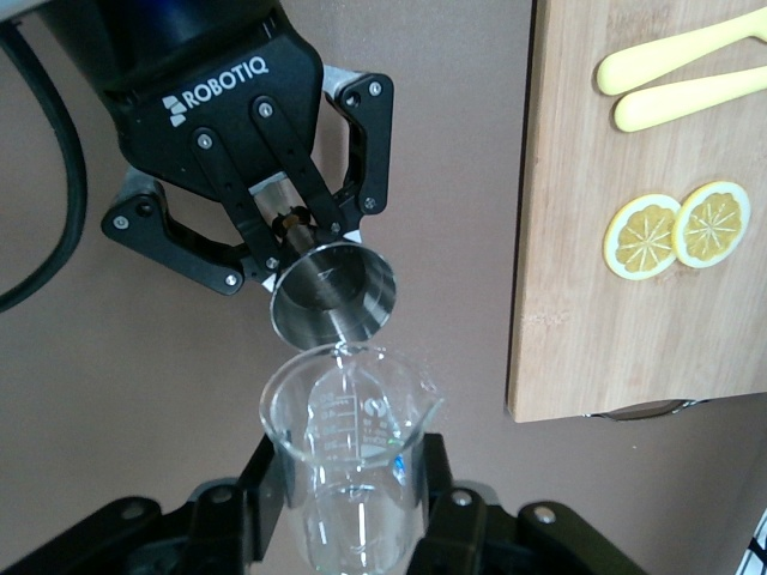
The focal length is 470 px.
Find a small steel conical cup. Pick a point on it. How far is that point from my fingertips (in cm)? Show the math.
Where the fingertips would meet: at (356, 458), depth ≈ 16.4 cm
Small steel conical cup: at (332, 292), depth ≈ 17.7 cm
Forward = object depth - fingertip depth = 17.7 - 16.4 = 1.3 cm
Right of the fingertips ≈ -1.0 cm
Down from the fingertips ≈ -5.8 cm
Total distance = sqrt(forward^2 + right^2 + down^2) = sqrt(1.3^2 + (-1.0)^2 + (-5.8)^2) = 6.0 cm
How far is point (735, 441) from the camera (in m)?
0.43
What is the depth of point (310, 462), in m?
0.14
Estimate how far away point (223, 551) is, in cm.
8.9
